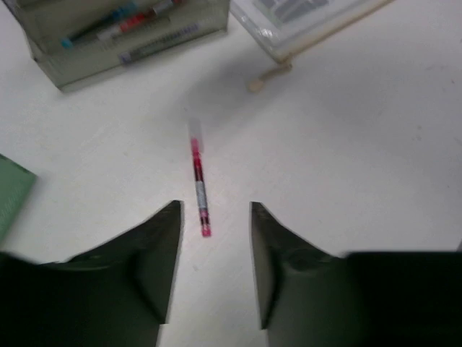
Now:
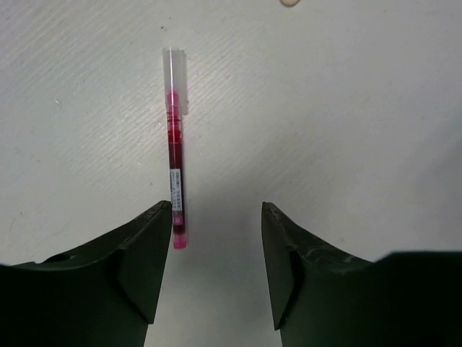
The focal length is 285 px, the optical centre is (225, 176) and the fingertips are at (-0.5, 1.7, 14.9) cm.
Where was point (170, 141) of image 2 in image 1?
[194, 166]
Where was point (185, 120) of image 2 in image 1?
[202, 154]
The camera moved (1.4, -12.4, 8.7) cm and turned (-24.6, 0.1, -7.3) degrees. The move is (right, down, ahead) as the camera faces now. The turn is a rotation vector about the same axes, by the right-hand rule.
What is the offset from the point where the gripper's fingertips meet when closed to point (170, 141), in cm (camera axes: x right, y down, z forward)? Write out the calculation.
Same point in image 1: (194, 166)
Lens distortion: small
Corrected for the turn = (194, 166) rotated by (24.6, -0.1, 7.3) degrees = (200, 29)
Shift in y = 29 - 141 = -112 px
Pixels from centre = 29 - 176 = -147 px
Depth = (focal length * move down - pixels from centre * move ahead) / shift = (285 * (-12.4) - (-147) * 8.7) / (-112) = (-3534 - (-1278.9)) / (-112) = -2255.1 / (-112) = 20.1 cm
Right of the camera = (x - centre x) * depth / focal length = (170 - 225) * 20.1 / 285 = -3.9 cm
Down from the camera = (y - centre y) * depth / focal length = (141 - 176) * 20.1 / 285 = -2.5 cm
From the fingertips = (right, down, depth) - fingertips = (-3.9, -2.5, 20.1) - (-0.5, 1.7, 14.9) = (-3.4, -4.2, 5.2) cm
Would the fingertips close on that exact spot? no
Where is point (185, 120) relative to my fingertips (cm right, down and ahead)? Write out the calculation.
Same point in image 1: (202, 154)
Lens distortion: small
Corrected for the turn = (202, 154) rotated by (24.6, -0.1, 7.3) degrees = (210, 15)
Shift in y = 15 - 120 = -105 px
Pixels from centre = 15 - 176 = -161 px
Depth = (focal length * move down - pixels from centre * move ahead) / shift = (285 * (-12.4) - (-161) * 8.7) / (-105) = (-3534 - (-1400.7)) / (-105) = -2133.3 / (-105) = 20.3 cm
Right of the camera = (x - centre x) * depth / focal length = (185 - 225) * 20.3 / 285 = -2.8 cm
Down from the camera = (y - centre y) * depth / focal length = (120 - 176) * 20.3 / 285 = -4.0 cm
From the fingertips = (right, down, depth) - fingertips = (-2.8, -4.0, 20.3) - (-0.5, 1.7, 14.9) = (-2.3, -5.7, 5.4) cm
Would the fingertips close on that exact spot? no
